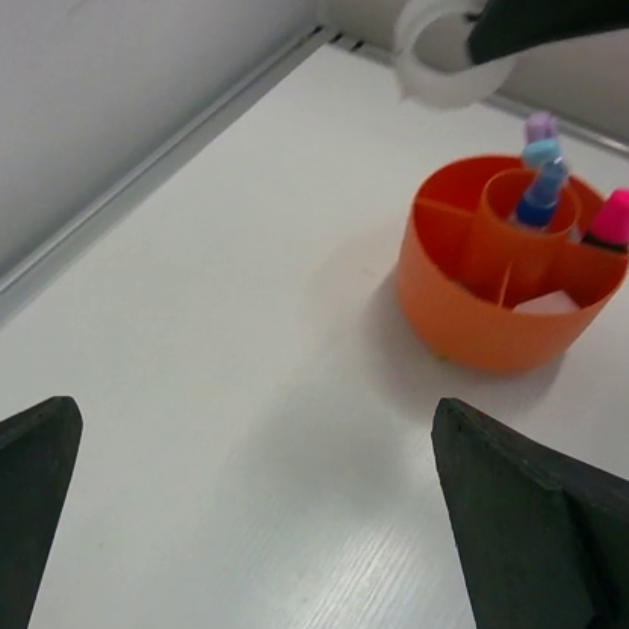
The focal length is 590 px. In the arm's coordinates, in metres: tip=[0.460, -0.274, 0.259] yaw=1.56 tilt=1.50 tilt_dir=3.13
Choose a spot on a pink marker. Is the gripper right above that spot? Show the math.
Pink marker: at (626, 209)
Where the gripper would land: (274, 612)
Error right in the picture ≈ 0.222 m
Error up in the picture ≈ 0.204 m
Picture right, in the arm's axes = (cos(yaw), sin(yaw)) = (cos(1.56), sin(1.56)) = (0.011, 1.000)
Picture up, in the arm's axes = (-sin(yaw), cos(yaw)) = (-1.000, 0.011)
Move = error right * picture right + error up * picture up = 0.222 * (0.011, 1.000) + 0.204 * (-1.000, 0.011) = (-0.202, 0.224) m
Target = tip + move = (0.460, -0.274) + (-0.202, 0.224) = (0.258, -0.050) m
Distance to move = sqrt((-0.202)^2 + 0.224^2) = 0.302 m
Lined up (within 0.02 m)? 0.302 >= 0.02, so no
